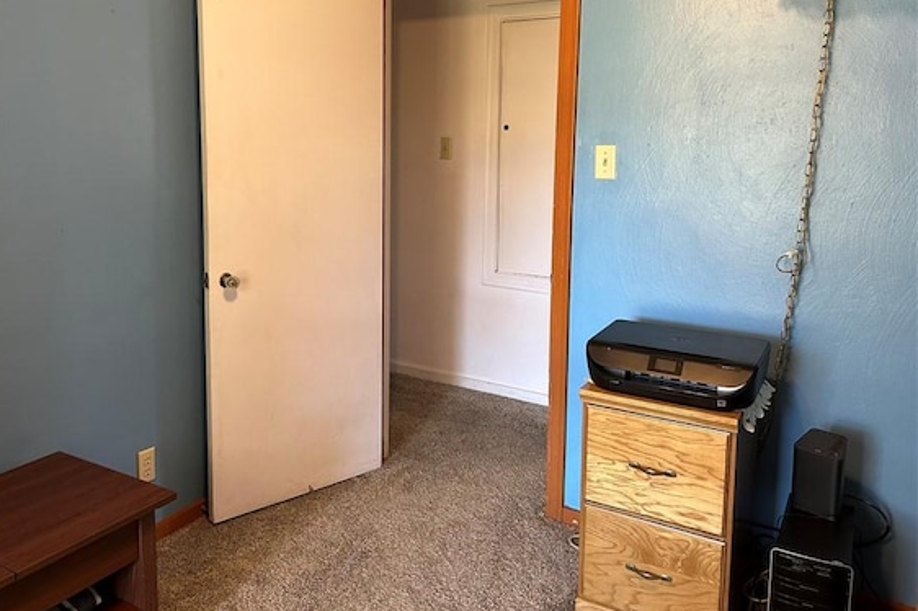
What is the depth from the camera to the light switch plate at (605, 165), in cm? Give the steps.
Edge pixels: (605, 144), (605, 180)
Real span parallel to the image plane ~ 11.4 cm
Span in pixels = 180 - 144 = 36 px
Focal length ~ 760 px
Depth = focal length * real span / span in pixels = 760 * 11.4 / 36 = 240.7 cm
